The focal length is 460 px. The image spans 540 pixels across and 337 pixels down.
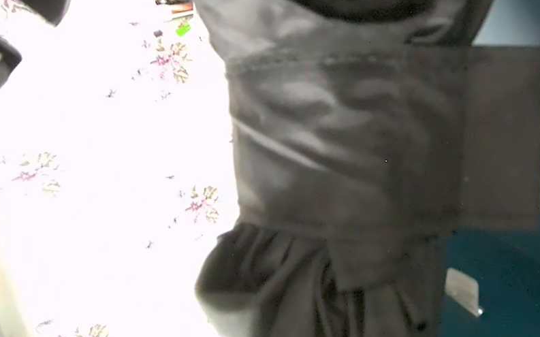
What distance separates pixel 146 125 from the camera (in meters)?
0.691

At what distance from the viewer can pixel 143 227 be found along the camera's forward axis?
0.711 meters

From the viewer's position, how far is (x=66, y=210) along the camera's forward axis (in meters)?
0.671

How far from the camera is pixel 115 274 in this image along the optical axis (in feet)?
2.319

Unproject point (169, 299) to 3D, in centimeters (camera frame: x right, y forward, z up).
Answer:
(-13.6, 74.1, -17.5)

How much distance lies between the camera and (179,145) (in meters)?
0.713

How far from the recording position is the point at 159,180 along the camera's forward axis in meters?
0.710

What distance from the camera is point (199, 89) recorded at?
0.711 m

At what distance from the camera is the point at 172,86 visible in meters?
0.696

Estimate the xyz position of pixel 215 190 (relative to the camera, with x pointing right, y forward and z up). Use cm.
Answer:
(-7.5, 74.3, -2.8)

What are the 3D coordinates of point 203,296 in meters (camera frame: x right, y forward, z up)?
(-0.011, 0.090, -0.021)

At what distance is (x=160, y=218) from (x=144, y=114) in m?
0.142

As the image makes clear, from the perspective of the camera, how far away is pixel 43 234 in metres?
0.665
